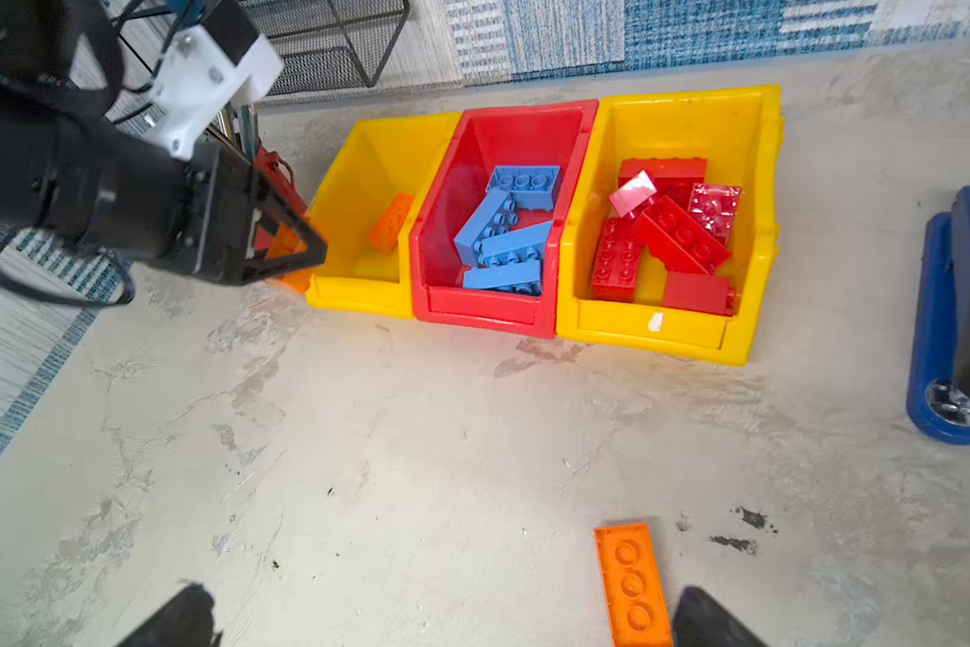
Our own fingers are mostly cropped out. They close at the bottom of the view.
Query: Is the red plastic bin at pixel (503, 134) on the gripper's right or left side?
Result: Confirmed: right.
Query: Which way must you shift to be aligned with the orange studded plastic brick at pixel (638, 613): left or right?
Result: Easy: right.
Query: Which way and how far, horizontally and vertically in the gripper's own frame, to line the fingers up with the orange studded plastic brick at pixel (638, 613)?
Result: Go 4.5 in right and 6.1 in down.
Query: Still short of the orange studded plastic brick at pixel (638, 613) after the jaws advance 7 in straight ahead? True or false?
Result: False
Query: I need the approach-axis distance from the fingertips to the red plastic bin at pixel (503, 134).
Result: About 15.7 in, forward only.
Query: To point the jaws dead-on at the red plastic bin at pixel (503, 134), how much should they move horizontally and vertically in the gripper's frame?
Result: The gripper should go 2.3 in right and 2.5 in up.
